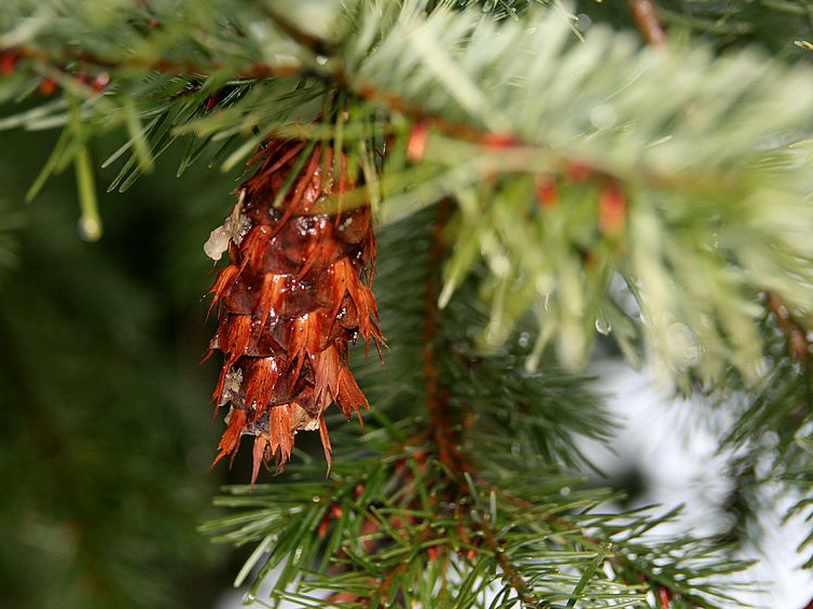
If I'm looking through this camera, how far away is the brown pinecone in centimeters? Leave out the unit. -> 26.1
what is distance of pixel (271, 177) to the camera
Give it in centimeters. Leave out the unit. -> 25.9
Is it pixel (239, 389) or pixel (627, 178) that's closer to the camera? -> pixel (627, 178)
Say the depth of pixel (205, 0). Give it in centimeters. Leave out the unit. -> 21.6
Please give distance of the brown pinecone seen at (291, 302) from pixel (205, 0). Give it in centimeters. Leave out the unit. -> 6.9
